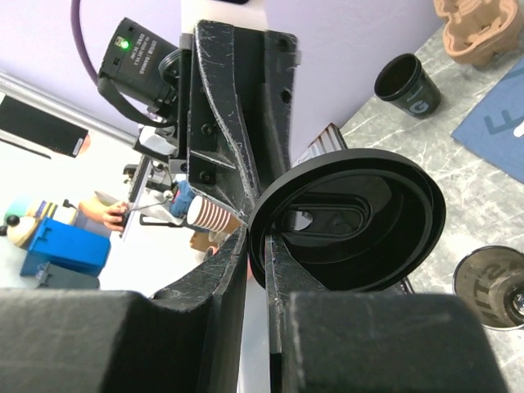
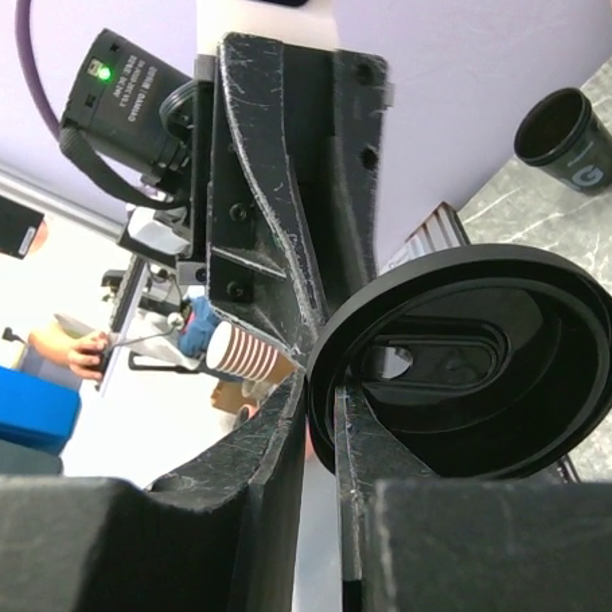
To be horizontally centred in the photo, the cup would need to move left.
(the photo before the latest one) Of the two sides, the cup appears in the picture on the right.
